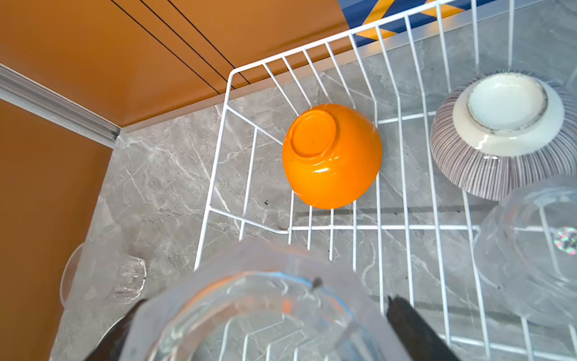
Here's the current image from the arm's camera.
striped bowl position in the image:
(504, 137)
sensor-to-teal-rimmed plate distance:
Not visible
